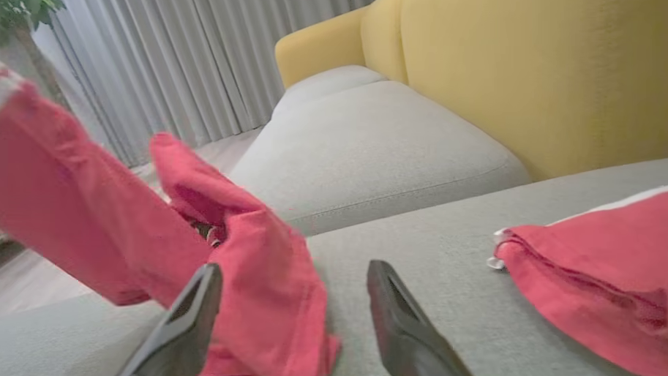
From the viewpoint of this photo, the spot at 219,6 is 3306 mm away.
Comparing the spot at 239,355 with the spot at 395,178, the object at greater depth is the spot at 395,178.
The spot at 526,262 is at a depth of 222 mm.
